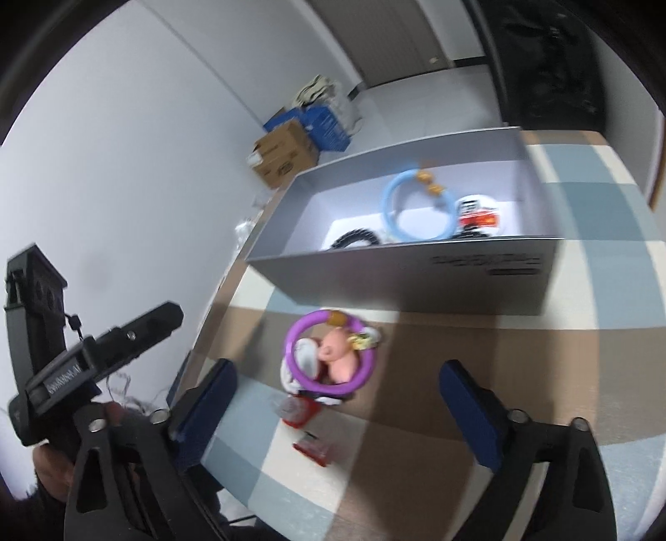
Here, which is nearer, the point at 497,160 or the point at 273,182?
the point at 497,160

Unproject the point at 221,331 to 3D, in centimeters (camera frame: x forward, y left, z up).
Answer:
(24.5, 12.4, -4.5)

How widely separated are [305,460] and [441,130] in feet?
4.294

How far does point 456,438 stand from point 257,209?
124.4 centimetres

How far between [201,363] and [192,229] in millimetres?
871

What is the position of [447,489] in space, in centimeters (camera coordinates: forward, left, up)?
(8.9, -5.2, -9.8)

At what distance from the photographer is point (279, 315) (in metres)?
0.215

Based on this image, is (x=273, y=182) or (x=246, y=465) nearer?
(x=246, y=465)

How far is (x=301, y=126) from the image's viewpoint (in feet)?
3.377

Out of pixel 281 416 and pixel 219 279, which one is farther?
pixel 219 279

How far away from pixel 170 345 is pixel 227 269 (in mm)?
420

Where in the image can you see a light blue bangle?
[393, 208]

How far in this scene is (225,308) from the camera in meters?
0.263

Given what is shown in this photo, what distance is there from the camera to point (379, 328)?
16.1cm

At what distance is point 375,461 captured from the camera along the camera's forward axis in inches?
4.53

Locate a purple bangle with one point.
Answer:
(291, 337)

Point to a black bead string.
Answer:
(354, 239)

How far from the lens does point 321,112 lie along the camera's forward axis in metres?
1.093

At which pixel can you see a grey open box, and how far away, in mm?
(416,279), 121 mm

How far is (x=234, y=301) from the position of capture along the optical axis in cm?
26.2

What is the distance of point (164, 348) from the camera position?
80.8 centimetres

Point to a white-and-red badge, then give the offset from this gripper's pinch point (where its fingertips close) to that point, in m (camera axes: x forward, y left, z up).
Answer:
(479, 217), offset (0.024, -0.094, 0.086)
